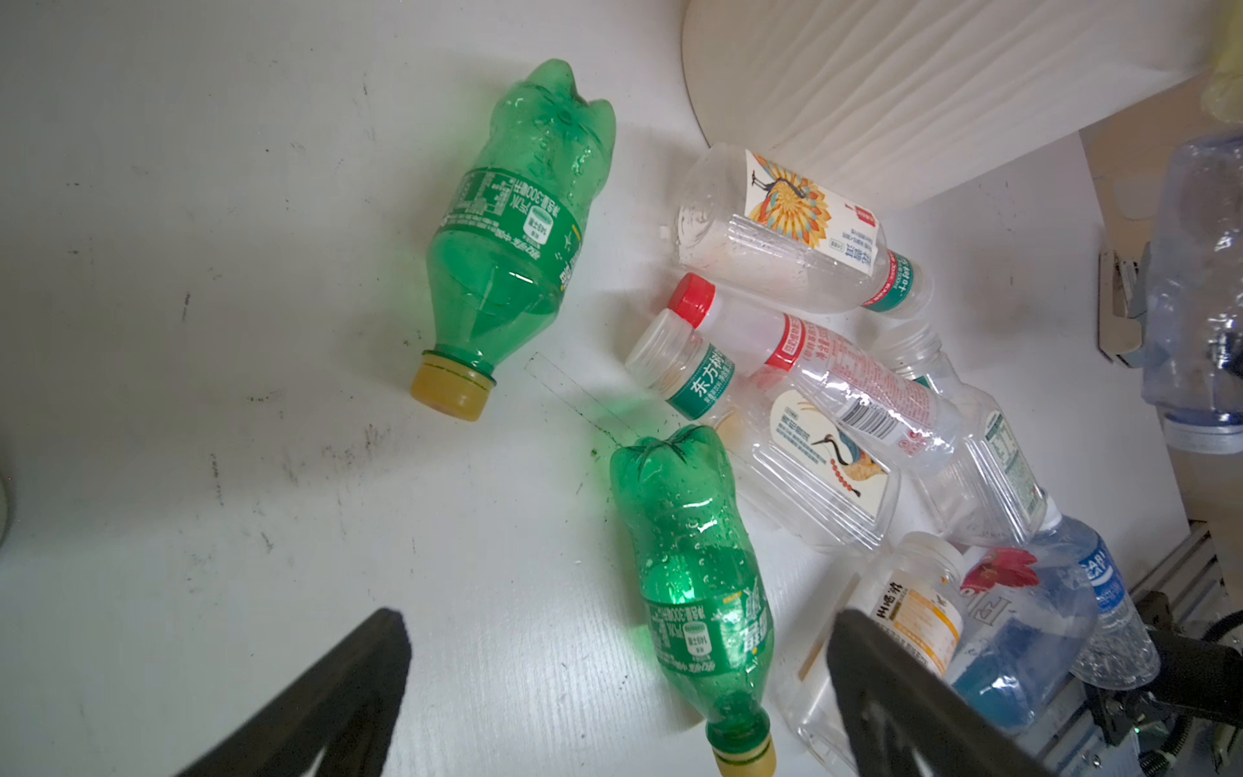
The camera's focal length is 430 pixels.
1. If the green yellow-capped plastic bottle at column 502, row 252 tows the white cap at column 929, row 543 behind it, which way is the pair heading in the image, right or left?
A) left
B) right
A
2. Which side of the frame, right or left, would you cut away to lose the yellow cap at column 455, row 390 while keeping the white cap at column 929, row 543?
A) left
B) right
A
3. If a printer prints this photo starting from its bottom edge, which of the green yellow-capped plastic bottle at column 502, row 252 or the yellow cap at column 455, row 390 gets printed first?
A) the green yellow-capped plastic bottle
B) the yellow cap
B
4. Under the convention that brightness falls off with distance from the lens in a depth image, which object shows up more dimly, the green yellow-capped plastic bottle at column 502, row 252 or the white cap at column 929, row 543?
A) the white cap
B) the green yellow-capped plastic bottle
A
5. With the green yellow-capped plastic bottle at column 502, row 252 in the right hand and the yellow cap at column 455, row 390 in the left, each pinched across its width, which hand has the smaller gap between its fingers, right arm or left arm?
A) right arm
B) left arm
B
